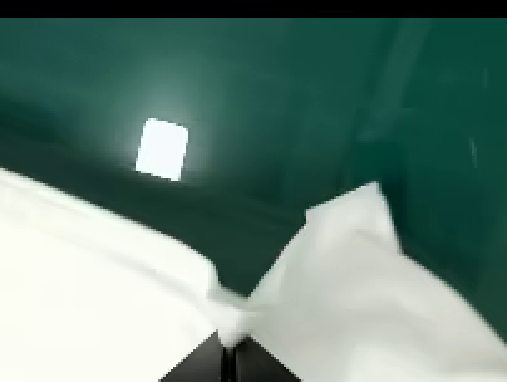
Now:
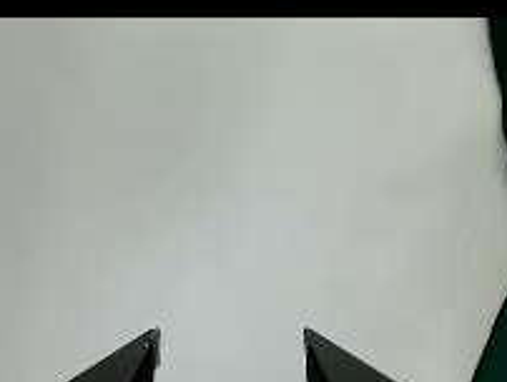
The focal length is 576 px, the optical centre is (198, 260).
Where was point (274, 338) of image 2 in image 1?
out of view
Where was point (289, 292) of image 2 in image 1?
out of view
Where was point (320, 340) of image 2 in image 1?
on the gripper
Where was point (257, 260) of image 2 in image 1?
out of view
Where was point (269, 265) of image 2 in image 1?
out of view
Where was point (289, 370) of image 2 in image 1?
out of view
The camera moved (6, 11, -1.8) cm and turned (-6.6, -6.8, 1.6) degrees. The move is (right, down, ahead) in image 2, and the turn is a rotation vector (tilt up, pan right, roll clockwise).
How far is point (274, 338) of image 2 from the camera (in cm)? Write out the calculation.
In image 1: out of view, so can't triangulate
Estimated depth ≈ 33.2 cm
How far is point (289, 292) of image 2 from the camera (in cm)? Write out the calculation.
In image 1: out of view, so can't triangulate
Estimated depth ≈ 32.1 cm
